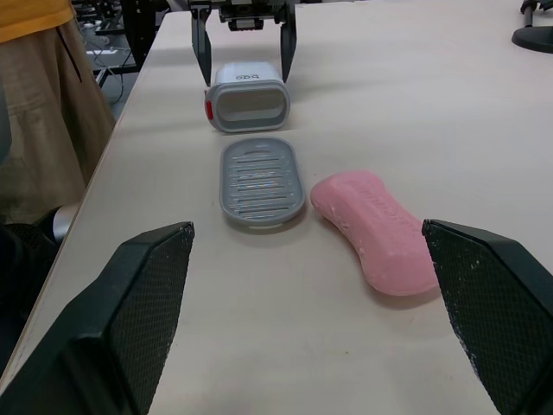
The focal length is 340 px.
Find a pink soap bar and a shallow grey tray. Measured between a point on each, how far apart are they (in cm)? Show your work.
Pink soap bar: at (354, 199), depth ≈ 18.2 cm
Shallow grey tray: at (262, 194), depth ≈ 21.0 cm
Gap across the image ≈ 5.1 cm
Depth gap = 21.0 - 18.2 = 2.8 cm
Total distance = √(gap across the image² + depth gap²) = √(5.1² + 2.8²) = 5.8 cm
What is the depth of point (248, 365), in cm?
13.1
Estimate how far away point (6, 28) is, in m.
0.560
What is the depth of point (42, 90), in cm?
63.5
